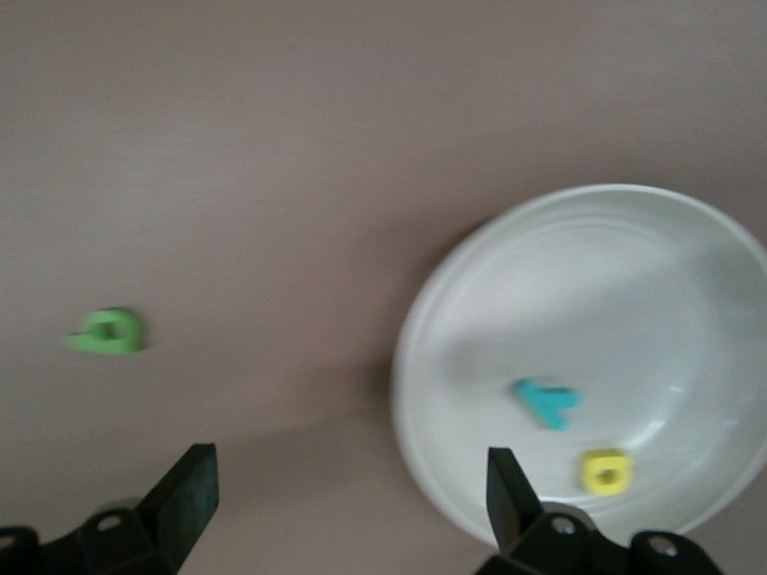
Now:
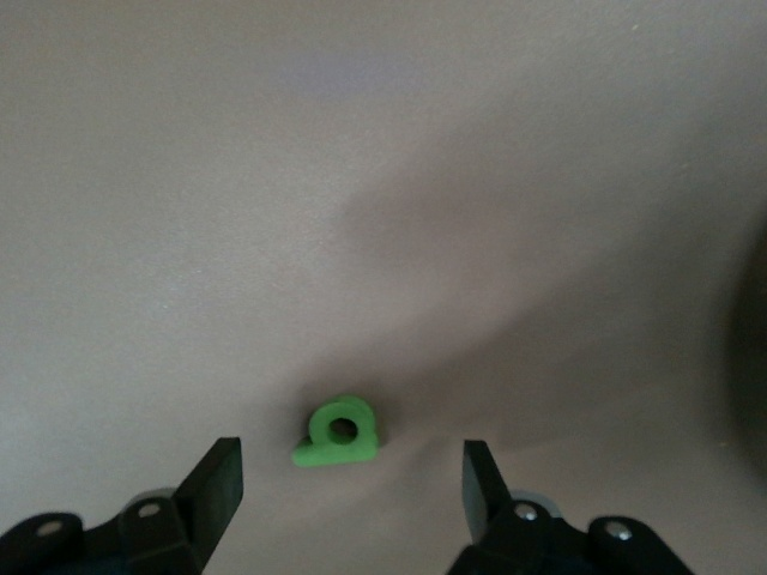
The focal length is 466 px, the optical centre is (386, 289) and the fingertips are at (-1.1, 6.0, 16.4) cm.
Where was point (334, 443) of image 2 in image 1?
[99, 338]
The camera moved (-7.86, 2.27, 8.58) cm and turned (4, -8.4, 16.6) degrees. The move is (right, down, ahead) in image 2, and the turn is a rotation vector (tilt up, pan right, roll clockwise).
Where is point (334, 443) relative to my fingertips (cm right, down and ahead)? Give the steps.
Same point in image 1: (99, 338)
Lens distortion: small
Without the rotation = (99, 338) rotated by (-4, 8.4, -16.6) degrees = (210, 432)
Parallax in x = 210 - 334 = -124 px
Pixels from centre = 210 - 386 = -176 px
Depth = (focal length × move right - pixels from centre × move ahead) / parallax = (466 × (-7.86) - (-176) × 8.58) / (-124) = (-3662.76 - (-1510.08)) / (-124) = -2152.68 / (-124) = 17.4 cm
Right of the camera = (x - centre x) × depth / focal length = (334 - 386) × 17.4 / 466 = -1.9 cm
Down from the camera = (y - centre y) × depth / focal length = (443 - 289) × 17.4 / 466 = 5.8 cm
Offset = (right, down, depth) - fingertips = (-1.9, 5.8, 17.4) - (-1.1, 6.0, 16.4) = (-0.8, -0.2, 1.0) cm
Is that point where the fingertips would close? maybe
